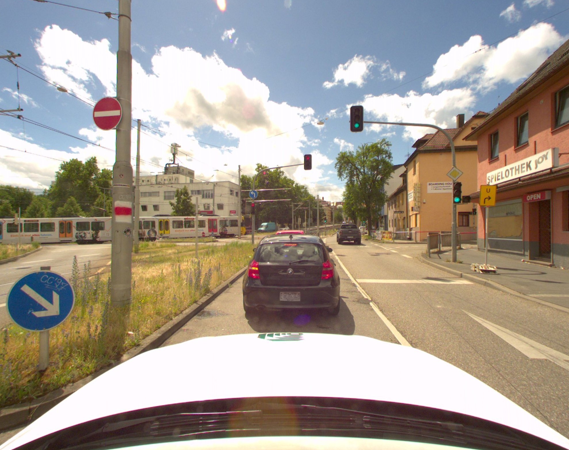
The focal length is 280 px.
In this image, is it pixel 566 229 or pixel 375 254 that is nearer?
pixel 566 229

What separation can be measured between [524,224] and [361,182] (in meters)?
25.7

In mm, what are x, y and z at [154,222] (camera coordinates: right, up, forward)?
(-19153, 372, 40287)

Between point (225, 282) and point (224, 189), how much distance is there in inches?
2520

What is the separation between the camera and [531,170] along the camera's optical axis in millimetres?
10004

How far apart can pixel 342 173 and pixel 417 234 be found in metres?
14.0

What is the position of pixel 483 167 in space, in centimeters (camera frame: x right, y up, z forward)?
(1049, 300, 1514)

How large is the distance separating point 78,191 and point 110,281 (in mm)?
76542

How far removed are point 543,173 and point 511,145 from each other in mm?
3022

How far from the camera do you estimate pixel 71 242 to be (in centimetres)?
3399

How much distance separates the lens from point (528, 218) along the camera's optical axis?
1144 centimetres

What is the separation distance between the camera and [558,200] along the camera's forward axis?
9903 millimetres

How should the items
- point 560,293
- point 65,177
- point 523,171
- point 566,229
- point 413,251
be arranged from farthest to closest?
point 65,177
point 413,251
point 523,171
point 566,229
point 560,293

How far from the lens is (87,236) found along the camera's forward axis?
3443 cm

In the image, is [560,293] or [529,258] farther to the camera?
[529,258]

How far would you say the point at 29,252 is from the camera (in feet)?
57.5

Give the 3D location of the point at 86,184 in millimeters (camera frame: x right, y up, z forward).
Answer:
(-50293, 9974, 69104)

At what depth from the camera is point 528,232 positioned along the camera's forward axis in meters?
11.4

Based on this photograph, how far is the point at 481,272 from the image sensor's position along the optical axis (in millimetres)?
8536

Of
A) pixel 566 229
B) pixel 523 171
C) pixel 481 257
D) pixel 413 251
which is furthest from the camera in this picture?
pixel 413 251

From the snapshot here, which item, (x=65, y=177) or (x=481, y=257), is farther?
(x=65, y=177)

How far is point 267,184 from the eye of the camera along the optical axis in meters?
73.9

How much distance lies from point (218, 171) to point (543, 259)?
19584 mm
